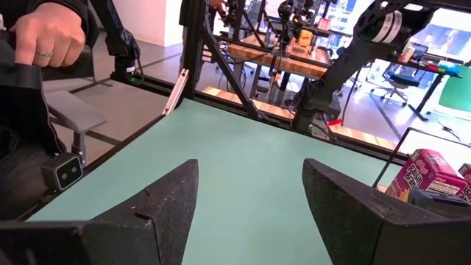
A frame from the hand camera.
Q: gap between jaw tips and the pink cereal box @ (427, 174)?
A: 14.5 inches, roughly.
